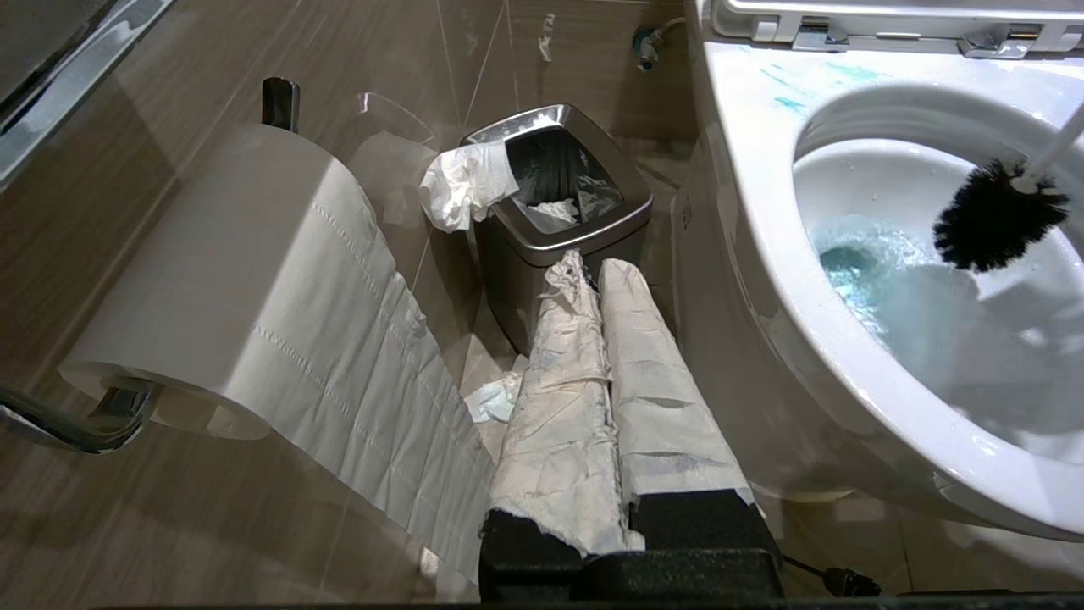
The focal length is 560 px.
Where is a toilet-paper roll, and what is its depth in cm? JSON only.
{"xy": [257, 314], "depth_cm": 18.3}
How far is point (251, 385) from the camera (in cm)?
17.8
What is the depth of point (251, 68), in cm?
29.4
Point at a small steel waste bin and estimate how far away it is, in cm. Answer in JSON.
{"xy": [573, 170], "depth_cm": 72.9}
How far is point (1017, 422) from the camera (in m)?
0.45
